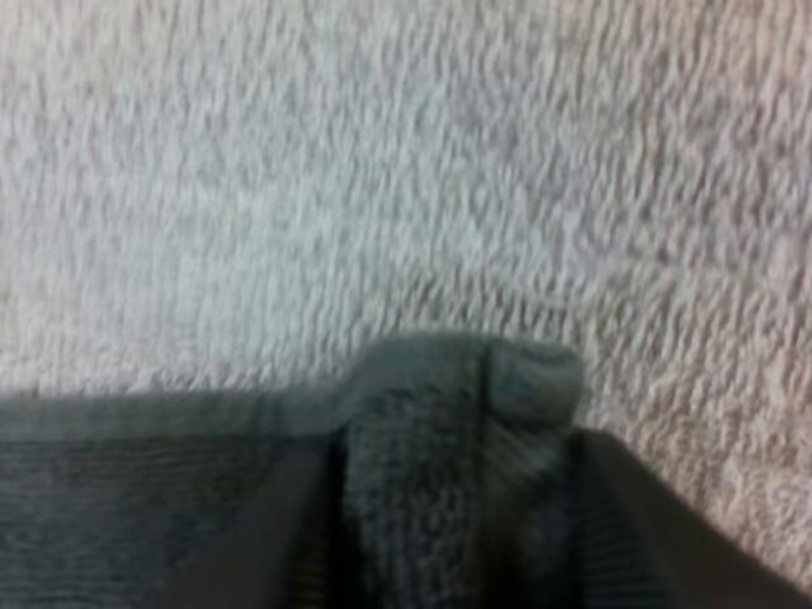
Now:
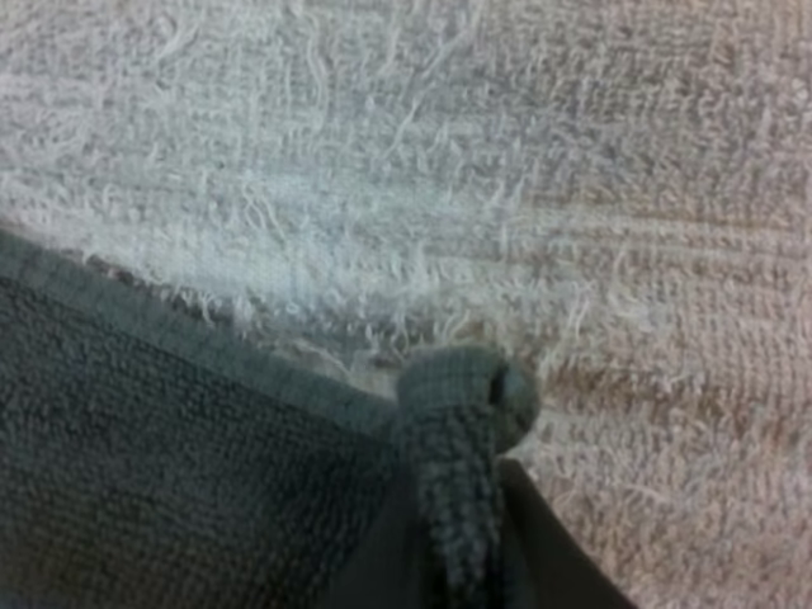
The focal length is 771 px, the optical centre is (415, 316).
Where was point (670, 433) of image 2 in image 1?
out of view
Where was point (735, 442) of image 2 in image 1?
out of view
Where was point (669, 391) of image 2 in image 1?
out of view
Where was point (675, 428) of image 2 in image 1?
out of view
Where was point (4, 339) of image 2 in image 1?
out of view
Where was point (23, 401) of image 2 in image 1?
out of view
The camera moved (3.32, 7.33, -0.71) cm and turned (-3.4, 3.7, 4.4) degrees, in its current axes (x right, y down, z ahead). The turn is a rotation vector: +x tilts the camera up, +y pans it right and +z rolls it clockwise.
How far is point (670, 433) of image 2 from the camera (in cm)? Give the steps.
In image 1: out of view, so can't triangulate
Depth by eye ≈ 14.7 cm
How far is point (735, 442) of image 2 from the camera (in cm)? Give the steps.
In image 1: out of view, so can't triangulate
Depth by eye ≈ 14.6 cm
